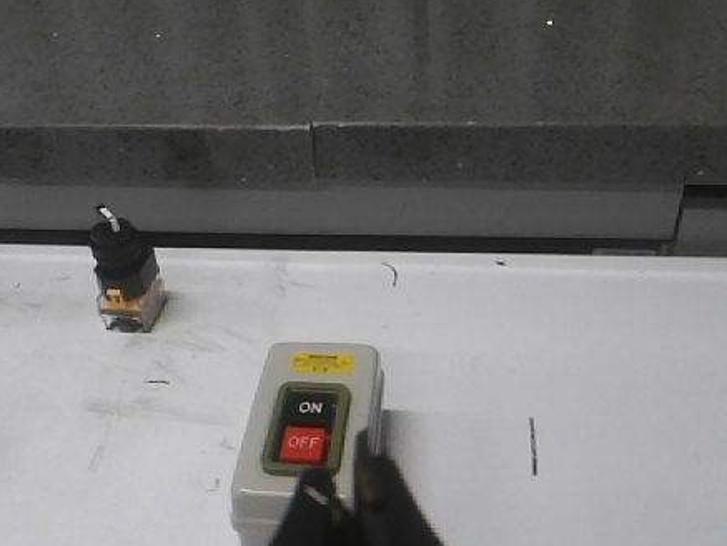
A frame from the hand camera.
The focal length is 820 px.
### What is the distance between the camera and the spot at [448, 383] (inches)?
17.6 inches

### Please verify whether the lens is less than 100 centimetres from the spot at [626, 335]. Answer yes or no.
yes

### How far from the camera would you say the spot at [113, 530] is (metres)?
0.376 metres

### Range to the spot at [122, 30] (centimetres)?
64.6 centimetres

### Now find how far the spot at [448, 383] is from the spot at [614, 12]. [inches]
13.2 inches

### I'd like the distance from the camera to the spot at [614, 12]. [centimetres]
62.1 centimetres

